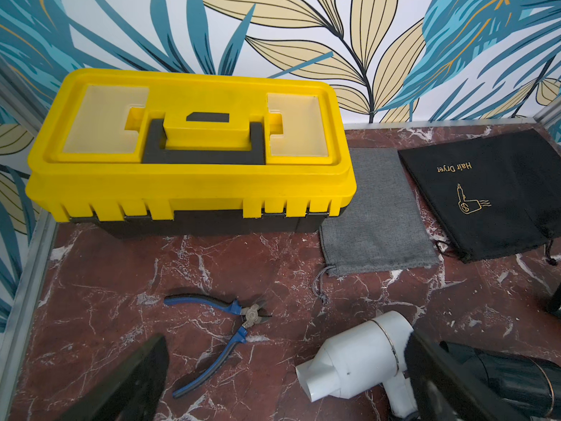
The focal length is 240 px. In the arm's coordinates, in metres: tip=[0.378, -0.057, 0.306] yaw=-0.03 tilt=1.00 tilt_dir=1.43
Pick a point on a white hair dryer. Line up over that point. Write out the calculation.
White hair dryer: at (356, 359)
Spot straight below the gripper: (254, 350)
Error right in the image ≈ 0.110 m
Error up in the image ≈ -0.010 m
Image right, in the arm's axes = (cos(yaw), sin(yaw)) = (cos(-0.03), sin(-0.03)) = (1.000, -0.030)
Image up, in the arm's axes = (-sin(yaw), cos(yaw)) = (0.030, 1.000)
Move = error right × image right + error up × image up = 0.110 × (1.000, -0.030) + (-0.010) × (0.030, 1.000) = (0.110, -0.013) m
Target = tip + move = (0.378, -0.057) + (0.110, -0.013) = (0.488, -0.070) m
Distance to move = √(0.110² + (-0.013)²) = 0.111 m
Lined up before the move (within 0.02 m)? 0.111 ≥ 0.02, so no
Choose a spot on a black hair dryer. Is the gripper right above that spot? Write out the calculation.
Black hair dryer: at (514, 378)
Spot straight below the gripper: (254, 350)
Error right in the image ≈ 0.340 m
Error up in the image ≈ -0.031 m
Image right, in the arm's axes = (cos(yaw), sin(yaw)) = (cos(-0.03), sin(-0.03)) = (1.000, -0.030)
Image up, in the arm's axes = (-sin(yaw), cos(yaw)) = (0.030, 1.000)
Move = error right × image right + error up × image up = 0.340 × (1.000, -0.030) + (-0.031) × (0.030, 1.000) = (0.339, -0.041) m
Target = tip + move = (0.378, -0.057) + (0.339, -0.041) = (0.717, -0.098) m
Distance to move = √(0.339² + (-0.041)²) = 0.341 m
Lined up (within 0.02 m)? 0.341 ≥ 0.02, so no
